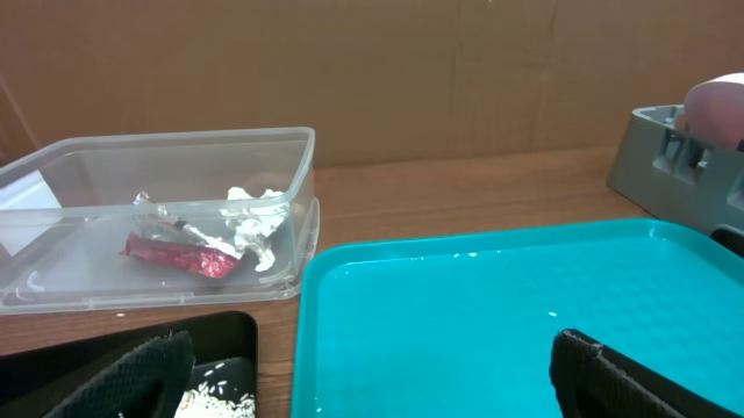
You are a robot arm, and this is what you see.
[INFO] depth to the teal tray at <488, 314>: 12.8 inches.
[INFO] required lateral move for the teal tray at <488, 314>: Right.
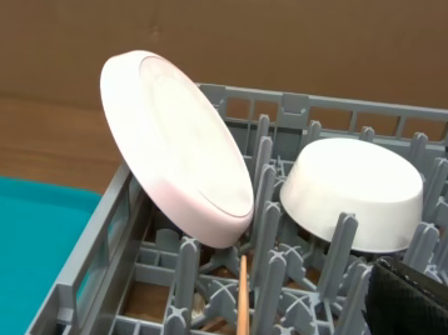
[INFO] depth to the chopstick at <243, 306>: 10.8 inches.
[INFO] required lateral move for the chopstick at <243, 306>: Right.
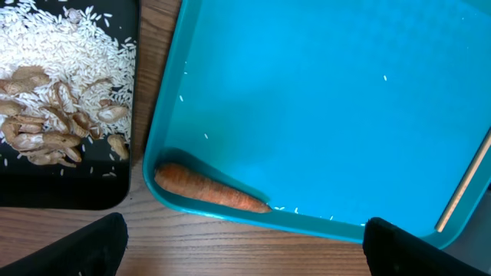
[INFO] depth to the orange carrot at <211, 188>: 9.5 inches.
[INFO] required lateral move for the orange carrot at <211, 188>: Left.
